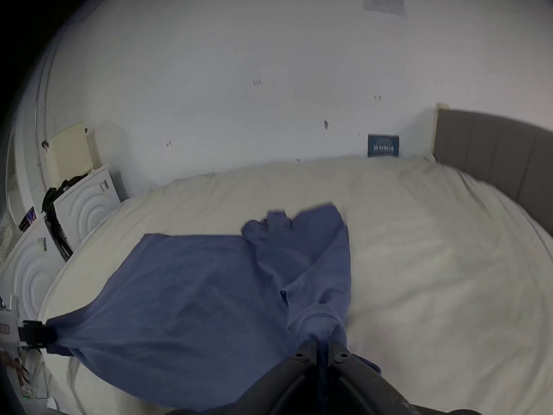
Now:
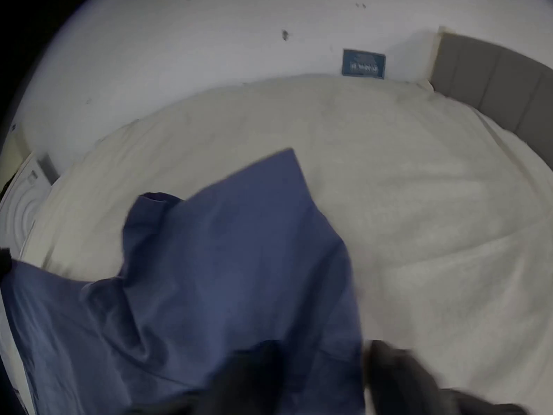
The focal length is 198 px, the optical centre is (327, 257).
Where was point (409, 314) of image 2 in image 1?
[377, 260]
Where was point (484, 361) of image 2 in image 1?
[415, 281]
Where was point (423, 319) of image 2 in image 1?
[383, 262]
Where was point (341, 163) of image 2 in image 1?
[357, 213]
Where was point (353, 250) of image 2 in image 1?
[357, 241]
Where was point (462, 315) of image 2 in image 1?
[402, 264]
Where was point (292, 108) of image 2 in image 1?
[334, 184]
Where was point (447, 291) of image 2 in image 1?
[396, 255]
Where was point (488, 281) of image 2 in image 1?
[421, 255]
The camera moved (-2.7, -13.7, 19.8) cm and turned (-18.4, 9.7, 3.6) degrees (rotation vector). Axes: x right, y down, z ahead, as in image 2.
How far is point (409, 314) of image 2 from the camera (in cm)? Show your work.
In image 1: (377, 260)
Lens distortion: too large to triangulate
Estimated depth ≈ 11.5 cm
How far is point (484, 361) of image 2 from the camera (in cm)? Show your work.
In image 1: (415, 281)
Lens distortion: too large to triangulate
Estimated depth ≈ 9.8 cm
